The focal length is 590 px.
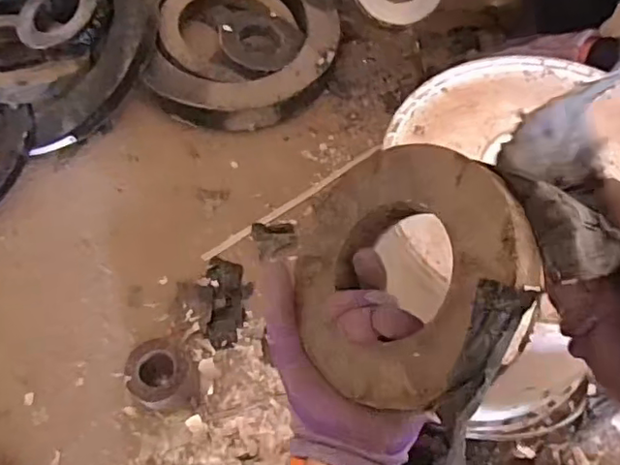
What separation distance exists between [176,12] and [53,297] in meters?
0.548

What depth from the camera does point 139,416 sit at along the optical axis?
2.747 feet

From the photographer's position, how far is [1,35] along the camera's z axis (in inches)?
43.32

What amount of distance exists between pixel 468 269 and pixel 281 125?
811 mm

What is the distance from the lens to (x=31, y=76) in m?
0.997

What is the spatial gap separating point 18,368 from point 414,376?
2.502 ft

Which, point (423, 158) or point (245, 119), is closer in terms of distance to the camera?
point (423, 158)

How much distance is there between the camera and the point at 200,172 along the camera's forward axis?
40.58 inches

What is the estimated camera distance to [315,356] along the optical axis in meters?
0.354

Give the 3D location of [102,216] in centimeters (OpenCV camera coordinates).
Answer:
(-35.4, -2.7, 100.2)

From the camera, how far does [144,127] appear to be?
3.520ft

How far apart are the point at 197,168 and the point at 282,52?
0.874ft

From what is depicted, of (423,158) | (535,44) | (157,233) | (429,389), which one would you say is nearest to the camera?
(429,389)

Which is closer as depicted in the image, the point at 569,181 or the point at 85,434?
the point at 569,181

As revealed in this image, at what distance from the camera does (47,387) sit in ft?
2.820

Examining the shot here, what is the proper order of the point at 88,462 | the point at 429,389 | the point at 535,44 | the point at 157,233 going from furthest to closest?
the point at 157,233 → the point at 88,462 → the point at 535,44 → the point at 429,389

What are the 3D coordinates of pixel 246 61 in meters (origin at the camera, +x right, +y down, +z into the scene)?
(-0.116, -0.313, 1.077)

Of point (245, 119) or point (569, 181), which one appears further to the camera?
point (245, 119)

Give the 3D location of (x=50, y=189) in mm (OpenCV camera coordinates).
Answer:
(-451, -75, 1023)

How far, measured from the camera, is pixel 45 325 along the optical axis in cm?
90.7

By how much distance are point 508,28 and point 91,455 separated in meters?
1.009

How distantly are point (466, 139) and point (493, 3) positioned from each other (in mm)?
681

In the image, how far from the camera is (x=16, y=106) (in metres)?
0.997
